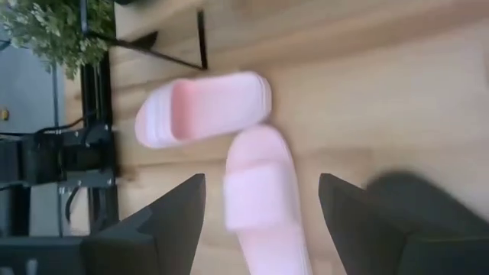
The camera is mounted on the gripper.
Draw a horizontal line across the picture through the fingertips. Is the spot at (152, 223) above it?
No.
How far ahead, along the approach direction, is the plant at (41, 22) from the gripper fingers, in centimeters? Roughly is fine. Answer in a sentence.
In the pointing direction, the distance still to close between the jaws and the plant at (41, 22) is 23 centimeters.
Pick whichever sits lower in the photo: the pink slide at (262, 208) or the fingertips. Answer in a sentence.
The pink slide at (262, 208) is lower in the photo.
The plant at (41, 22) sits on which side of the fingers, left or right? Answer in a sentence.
To bring the tool in line with the plant at (41, 22), nudge it left.
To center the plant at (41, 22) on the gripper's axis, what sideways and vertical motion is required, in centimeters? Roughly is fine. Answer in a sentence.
To center the plant at (41, 22) on the tool axis, the gripper moves 25 centimeters to the left and 8 centimeters up.
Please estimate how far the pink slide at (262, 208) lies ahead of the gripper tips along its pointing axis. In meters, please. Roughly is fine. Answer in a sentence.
Looking down the gripper's axis, the fingertips are behind the pink slide at (262, 208) by 0.15 meters.
